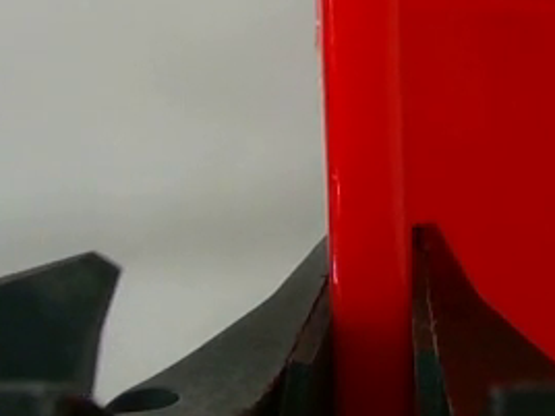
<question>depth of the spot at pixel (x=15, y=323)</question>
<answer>30.0 centimeters</answer>
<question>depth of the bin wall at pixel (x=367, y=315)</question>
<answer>10.9 centimeters</answer>
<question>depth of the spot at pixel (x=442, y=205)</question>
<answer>16.5 centimeters</answer>
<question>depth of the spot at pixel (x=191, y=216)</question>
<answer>59.5 centimeters</answer>
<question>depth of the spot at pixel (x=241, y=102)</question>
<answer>54.3 centimeters</answer>
